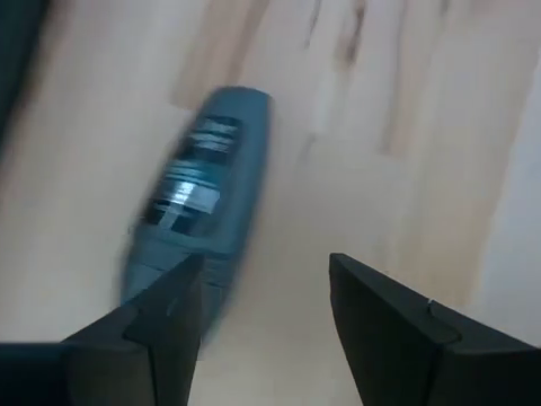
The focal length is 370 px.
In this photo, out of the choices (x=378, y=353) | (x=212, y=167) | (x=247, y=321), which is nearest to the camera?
(x=378, y=353)

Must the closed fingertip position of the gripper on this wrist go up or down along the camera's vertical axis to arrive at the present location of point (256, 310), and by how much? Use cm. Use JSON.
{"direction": "down", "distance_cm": 2.8}

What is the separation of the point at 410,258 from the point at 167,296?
0.12 m

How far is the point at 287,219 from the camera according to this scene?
0.17m

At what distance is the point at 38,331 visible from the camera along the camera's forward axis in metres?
0.16

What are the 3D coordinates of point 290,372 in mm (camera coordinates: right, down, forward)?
(8, 75, 161)

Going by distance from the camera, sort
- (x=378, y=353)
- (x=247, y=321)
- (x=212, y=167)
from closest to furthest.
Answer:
(x=378, y=353) → (x=212, y=167) → (x=247, y=321)

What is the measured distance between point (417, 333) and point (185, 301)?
1.76 inches

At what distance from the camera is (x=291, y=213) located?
166 millimetres

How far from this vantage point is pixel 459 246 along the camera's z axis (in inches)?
6.52

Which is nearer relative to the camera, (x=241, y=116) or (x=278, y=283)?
(x=241, y=116)

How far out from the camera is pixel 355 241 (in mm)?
165

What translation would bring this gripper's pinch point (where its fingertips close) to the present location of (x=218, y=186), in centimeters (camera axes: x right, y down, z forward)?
(-2.0, -2.6, 1.9)

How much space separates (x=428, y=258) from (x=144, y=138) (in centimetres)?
14.0

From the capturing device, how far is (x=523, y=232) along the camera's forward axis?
16.6 cm

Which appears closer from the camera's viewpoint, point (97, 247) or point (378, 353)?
point (378, 353)

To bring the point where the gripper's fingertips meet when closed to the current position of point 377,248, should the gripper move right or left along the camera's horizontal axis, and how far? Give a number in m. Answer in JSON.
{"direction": "right", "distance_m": 0.046}

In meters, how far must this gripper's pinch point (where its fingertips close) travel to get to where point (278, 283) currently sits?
0.06

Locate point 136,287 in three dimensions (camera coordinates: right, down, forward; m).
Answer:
(-0.047, 0.029, 0.124)

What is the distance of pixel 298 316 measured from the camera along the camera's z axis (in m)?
0.16

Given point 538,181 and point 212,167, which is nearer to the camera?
point 212,167

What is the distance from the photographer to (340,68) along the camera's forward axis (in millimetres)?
171

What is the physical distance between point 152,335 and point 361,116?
0.460 ft

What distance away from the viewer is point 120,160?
0.548ft

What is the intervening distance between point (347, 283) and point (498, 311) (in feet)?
0.36

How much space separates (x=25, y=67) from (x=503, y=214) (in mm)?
233

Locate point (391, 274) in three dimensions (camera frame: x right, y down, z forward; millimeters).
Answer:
(53, 31, 165)
